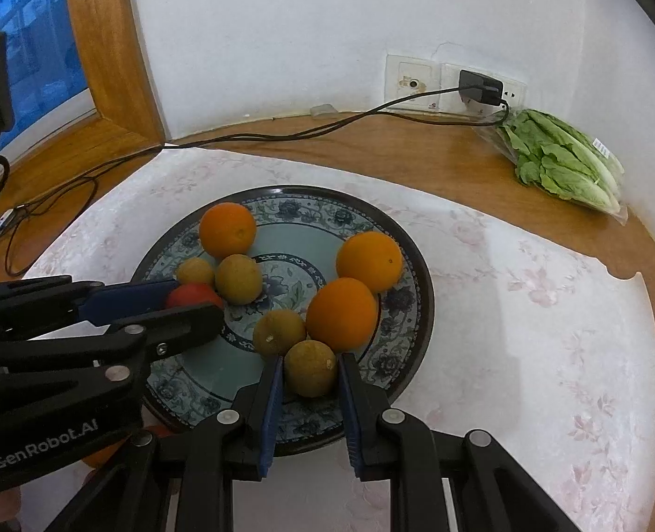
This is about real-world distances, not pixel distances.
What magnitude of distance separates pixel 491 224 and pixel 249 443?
23.1 centimetres

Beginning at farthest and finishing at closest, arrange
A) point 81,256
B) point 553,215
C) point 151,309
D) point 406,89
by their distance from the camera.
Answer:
point 406,89 > point 553,215 > point 81,256 > point 151,309

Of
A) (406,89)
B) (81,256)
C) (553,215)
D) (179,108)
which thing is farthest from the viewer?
(406,89)

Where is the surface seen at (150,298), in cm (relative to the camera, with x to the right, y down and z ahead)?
(-8.9, 1.5, 12.5)

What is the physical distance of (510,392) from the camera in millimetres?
122

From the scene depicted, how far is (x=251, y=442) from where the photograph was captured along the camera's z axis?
0.067 metres

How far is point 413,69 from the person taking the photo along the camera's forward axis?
0.341 m

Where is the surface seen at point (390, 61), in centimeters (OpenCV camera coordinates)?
(9.3, -29.6, 33.3)

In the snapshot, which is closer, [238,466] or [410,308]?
[238,466]

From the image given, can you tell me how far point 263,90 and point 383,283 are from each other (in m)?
0.354

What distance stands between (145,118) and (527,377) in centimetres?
50.6

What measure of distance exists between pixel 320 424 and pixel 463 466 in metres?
0.064

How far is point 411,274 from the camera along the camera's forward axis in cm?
15.6

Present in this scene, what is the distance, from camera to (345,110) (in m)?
0.389

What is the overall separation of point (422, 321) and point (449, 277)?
0.186ft

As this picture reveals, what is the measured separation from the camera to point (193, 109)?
1.129ft

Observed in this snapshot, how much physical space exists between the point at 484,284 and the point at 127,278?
0.825ft

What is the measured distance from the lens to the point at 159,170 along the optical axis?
0.290m

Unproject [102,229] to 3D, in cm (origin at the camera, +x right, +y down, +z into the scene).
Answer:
(-22.0, -4.1, 21.9)

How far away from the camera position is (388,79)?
0.353 meters

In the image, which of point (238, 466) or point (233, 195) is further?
point (233, 195)

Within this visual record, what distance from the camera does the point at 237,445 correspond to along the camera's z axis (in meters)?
0.066

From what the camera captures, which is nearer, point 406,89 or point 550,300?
point 550,300
